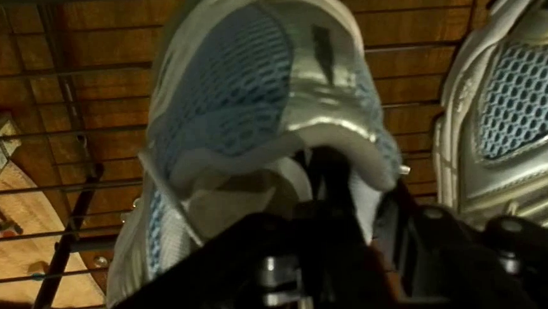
Q: Is it the point at x=516, y=37 or the point at x=71, y=146 that's closer to the camera?
A: the point at x=516, y=37
Q: Camera distance of the point at x=96, y=295?
A: approximately 70.3 centimetres
Q: How far is the point at x=464, y=59 from me, looking through this camera?
A: approximately 20.7 centimetres
